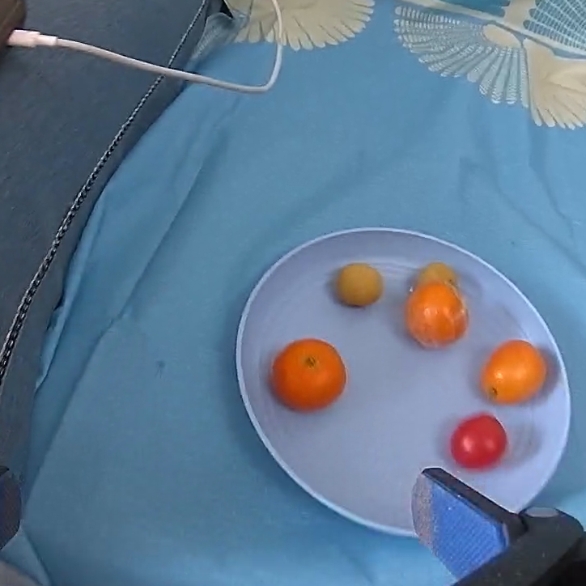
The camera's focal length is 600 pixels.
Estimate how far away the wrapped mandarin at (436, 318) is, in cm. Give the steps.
Physical span ≈ 3.6 cm
Edges: (436, 283), (436, 348)
Apparent span = 348 - 283 = 65 px
Distance from the camera = focal length × physical span / apparent span = 600 × 3.6 / 65 = 33.2 cm
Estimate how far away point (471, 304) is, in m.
0.35
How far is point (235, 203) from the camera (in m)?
0.40
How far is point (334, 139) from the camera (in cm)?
44.2
